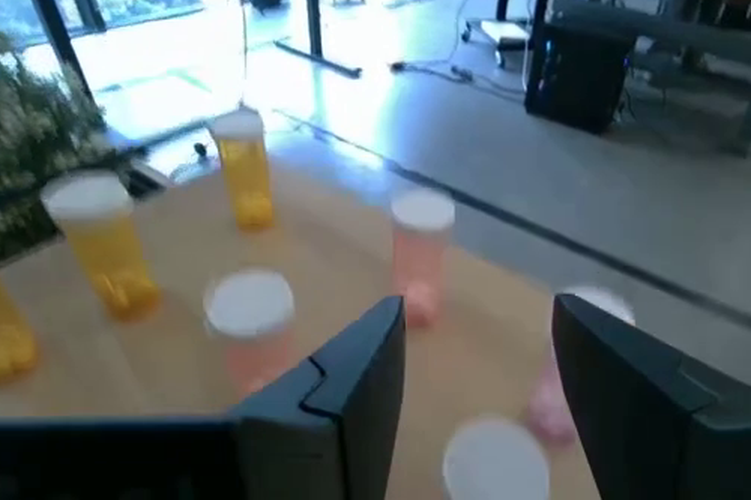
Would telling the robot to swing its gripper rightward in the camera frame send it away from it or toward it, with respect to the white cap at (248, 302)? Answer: Away from it
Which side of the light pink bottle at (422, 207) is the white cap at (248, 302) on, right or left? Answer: Left
